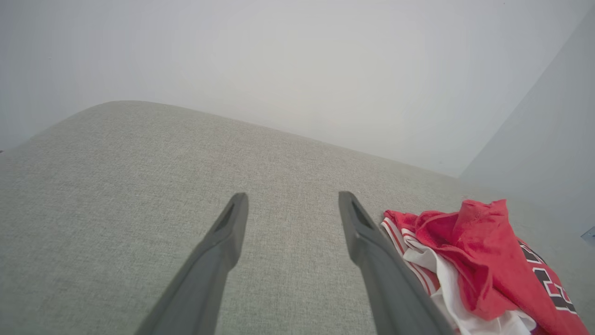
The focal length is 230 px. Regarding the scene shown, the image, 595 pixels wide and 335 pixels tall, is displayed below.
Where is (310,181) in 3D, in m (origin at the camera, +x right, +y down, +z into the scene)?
(0.018, 0.026, 0.293)

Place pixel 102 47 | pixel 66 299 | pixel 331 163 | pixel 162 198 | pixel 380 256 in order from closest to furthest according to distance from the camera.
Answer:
pixel 380 256
pixel 66 299
pixel 162 198
pixel 331 163
pixel 102 47

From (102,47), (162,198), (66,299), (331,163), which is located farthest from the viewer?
(102,47)

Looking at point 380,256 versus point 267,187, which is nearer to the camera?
point 380,256

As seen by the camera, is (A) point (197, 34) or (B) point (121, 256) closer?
(B) point (121, 256)

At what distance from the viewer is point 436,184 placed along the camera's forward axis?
35.8 centimetres

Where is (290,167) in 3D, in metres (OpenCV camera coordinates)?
(-0.008, 0.009, 0.307)

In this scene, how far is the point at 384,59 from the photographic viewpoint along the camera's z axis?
578mm

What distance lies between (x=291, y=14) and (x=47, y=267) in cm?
56.3

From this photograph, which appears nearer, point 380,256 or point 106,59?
point 380,256

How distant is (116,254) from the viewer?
177mm

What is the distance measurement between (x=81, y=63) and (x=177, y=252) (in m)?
0.62

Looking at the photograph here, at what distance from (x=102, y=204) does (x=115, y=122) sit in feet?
0.56

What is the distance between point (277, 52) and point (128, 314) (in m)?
0.55

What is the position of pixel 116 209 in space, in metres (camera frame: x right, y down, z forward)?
(-0.167, 0.045, 0.208)

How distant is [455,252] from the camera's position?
201mm

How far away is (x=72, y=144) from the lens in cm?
27.1

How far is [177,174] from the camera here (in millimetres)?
257

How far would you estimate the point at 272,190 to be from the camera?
268 mm

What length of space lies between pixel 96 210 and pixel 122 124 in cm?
16.5

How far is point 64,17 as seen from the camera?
0.47 meters

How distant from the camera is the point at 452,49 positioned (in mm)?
577
